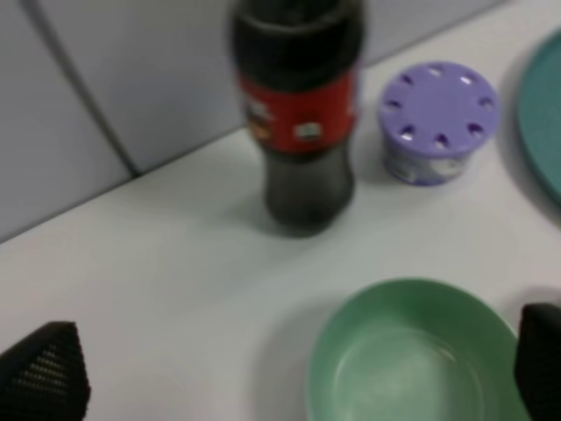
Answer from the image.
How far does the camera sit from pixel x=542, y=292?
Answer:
Approximately 329 millimeters.
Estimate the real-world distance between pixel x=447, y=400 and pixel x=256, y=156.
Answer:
Close to 214 millimeters.
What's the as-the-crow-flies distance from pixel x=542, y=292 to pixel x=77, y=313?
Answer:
I'd say 294 millimeters.
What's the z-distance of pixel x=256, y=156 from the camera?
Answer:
408 millimeters or so.
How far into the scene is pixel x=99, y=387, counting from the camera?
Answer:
I'd estimate 325 millimeters.
